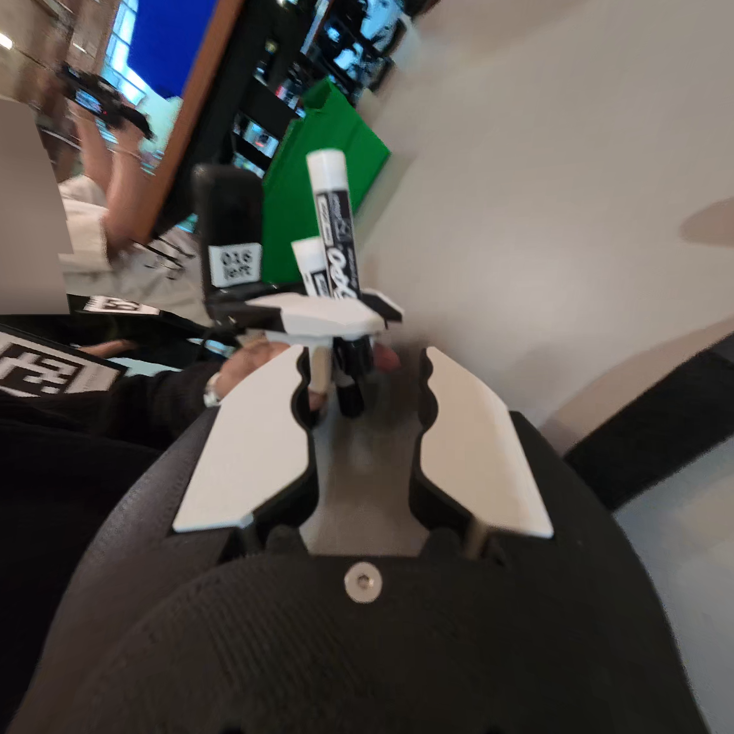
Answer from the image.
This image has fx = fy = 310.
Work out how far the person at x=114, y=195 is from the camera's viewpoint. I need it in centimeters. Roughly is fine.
79 cm
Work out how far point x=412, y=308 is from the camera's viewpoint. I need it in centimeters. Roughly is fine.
25 cm
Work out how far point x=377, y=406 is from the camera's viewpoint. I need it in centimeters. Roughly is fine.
24 cm
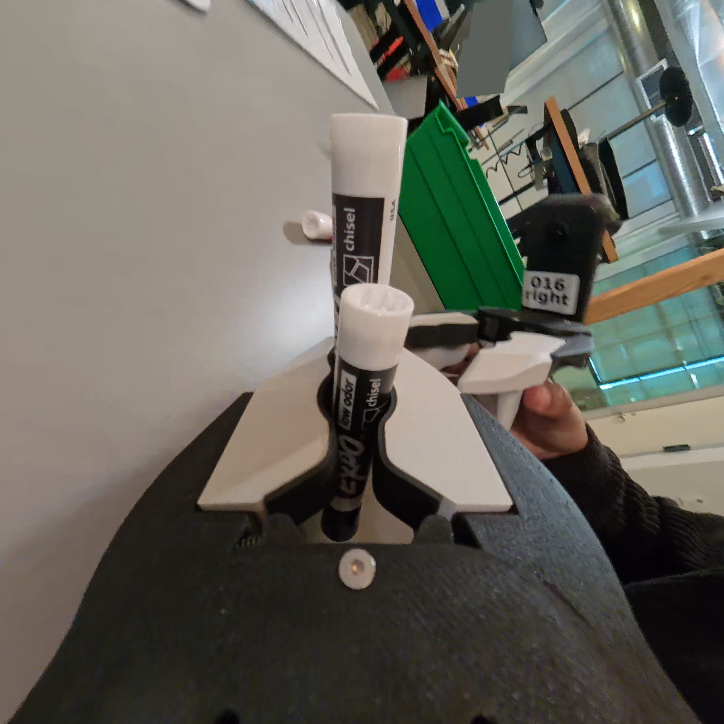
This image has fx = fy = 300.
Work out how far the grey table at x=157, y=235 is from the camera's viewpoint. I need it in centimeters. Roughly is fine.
14 cm
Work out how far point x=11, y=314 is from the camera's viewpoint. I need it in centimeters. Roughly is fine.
10 cm
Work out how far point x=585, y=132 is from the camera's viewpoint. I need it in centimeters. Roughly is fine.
199 cm
